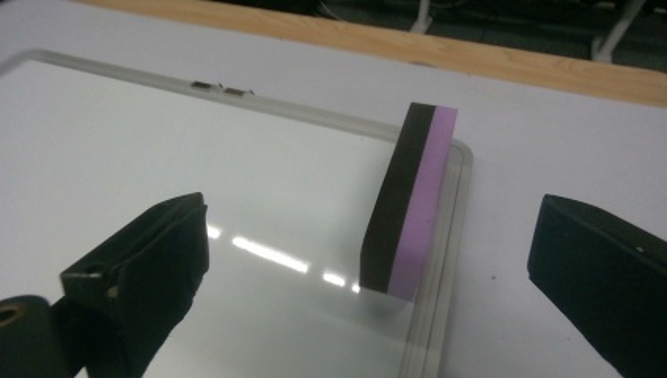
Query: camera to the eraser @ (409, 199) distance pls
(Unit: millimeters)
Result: approximately 163 mm
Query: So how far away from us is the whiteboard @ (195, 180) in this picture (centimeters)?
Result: approximately 23.9 cm
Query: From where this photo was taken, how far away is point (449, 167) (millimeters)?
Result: approximately 237 mm
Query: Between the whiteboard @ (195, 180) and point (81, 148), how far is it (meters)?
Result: approximately 0.106 m
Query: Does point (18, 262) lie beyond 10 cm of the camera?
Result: yes
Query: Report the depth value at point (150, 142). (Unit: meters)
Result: approximately 0.264 m
